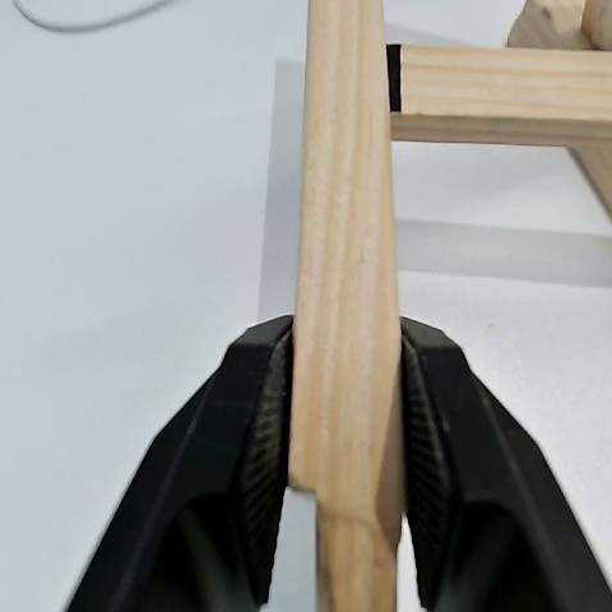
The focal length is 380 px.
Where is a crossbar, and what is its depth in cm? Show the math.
Position in the image: (551, 94)
Edge pixels: (573, 145), (577, 52)
Span in pixels = √((577 − 573)² + (145 − 52)²) = 93 px
True span ≈ 2.9 cm
Distance from the camera = focal length × true span ÷ span in pixels = 380 × 2.9 ÷ 93 = 11.8 cm
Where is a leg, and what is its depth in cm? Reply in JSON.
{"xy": [348, 230], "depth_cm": 8.9}
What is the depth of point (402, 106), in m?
0.117
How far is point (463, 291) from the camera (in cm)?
15.4
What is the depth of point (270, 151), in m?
0.185
